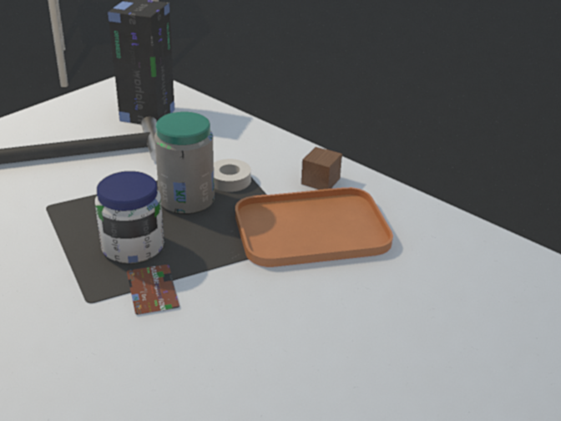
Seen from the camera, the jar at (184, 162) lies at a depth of 101 cm.
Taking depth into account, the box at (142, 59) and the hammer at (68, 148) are 19 cm apart.
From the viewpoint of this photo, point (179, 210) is 106 cm away.
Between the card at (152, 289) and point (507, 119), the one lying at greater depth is point (507, 119).
